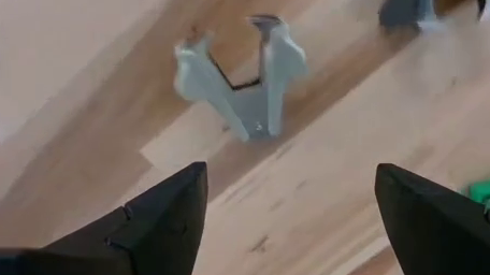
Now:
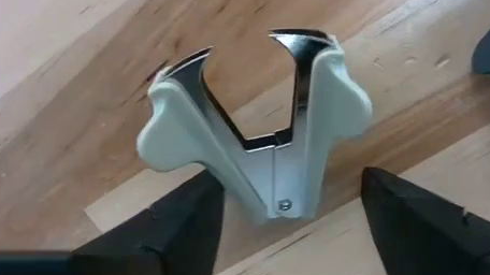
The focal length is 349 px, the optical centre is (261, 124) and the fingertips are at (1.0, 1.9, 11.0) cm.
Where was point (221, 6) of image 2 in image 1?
[220, 0]
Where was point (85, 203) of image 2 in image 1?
[140, 146]
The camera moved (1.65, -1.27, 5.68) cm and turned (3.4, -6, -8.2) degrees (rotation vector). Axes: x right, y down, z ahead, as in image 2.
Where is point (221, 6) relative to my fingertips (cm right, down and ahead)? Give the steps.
Match in image 1: (220, 0)
Lens distortion: small
With the camera's turn undone = (220, 0) rotated by (-3.4, 6, 8.2) degrees = (273, 21)
Disparity in x = 273 - 221 = 52 px
Pixels from centre = 273 - 261 = 12 px
Depth = (focal length · move right - pixels from centre · move ahead) / disparity = (349 · 1.65 - 12 · 5.68) / 52 = (575.85 - 68.16) / 52 = 507.69 / 52 = 9.8 cm
Right of the camera = (x - centre x) · depth / focal length = (221 - 261) · 9.8 / 349 = -1.1 cm
Down from the camera = (y - centre y) · depth / focal length = (6 - 124) · 9.8 / 349 = -3.3 cm
From the fingertips = (right, down, depth) - fingertips = (-1.1, -3.3, 9.8) - (1.0, 1.9, 11.0) = (-2.1, -5.2, -1.2) cm
Between the fingers? no
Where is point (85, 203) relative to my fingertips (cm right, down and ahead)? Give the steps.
Match in image 1: (140, 146)
Lens distortion: small
With the camera's turn undone = (140, 146) rotated by (-3.4, 6, 8.2) degrees = (176, 151)
Disparity in x = 176 - 85 = 91 px
Pixels from centre = 176 - 261 = -85 px
Depth = (focal length · move right - pixels from centre · move ahead) / disparity = (349 · 1.65 - (-85) · 5.68) / 91 = (575.85 - (-482.8)) / 91 = 1058.65 / 91 = 11.6 cm
Right of the camera = (x - centre x) · depth / focal length = (85 - 261) · 11.6 / 349 = -5.8 cm
Down from the camera = (y - centre y) · depth / focal length = (203 - 124) · 11.6 / 349 = 2.6 cm
From the fingertips = (right, down, depth) - fingertips = (-5.8, 2.6, 11.6) - (1.0, 1.9, 11.0) = (-6.8, 0.7, 0.6) cm
Between the fingers? no
